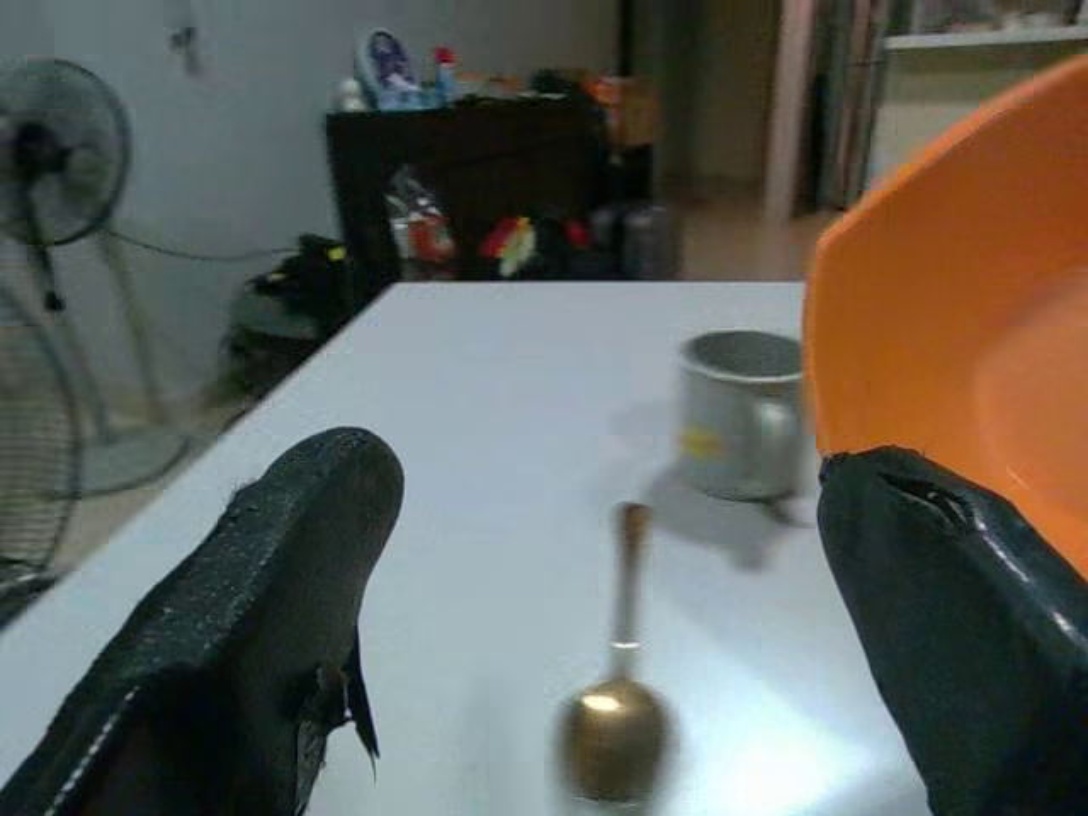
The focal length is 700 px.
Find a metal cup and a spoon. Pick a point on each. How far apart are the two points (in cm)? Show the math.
Metal cup: pixel (743, 437), depth: about 37.5 cm
Spoon: pixel (619, 714), depth: about 24.6 cm
Offset in the image plane: about 12.4 cm
Depth offset = 37.5 - 24.6 = 12.9 cm
Distance = sqrt(offset in the image plane^2 + depth offset^2) = sqrt(12.4^2 + 12.9^2) = 17.9 cm
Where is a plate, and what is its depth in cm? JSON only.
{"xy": [968, 323], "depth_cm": 24.0}
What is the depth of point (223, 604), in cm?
6.2
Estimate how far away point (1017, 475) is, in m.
0.229
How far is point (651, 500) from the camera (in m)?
0.404
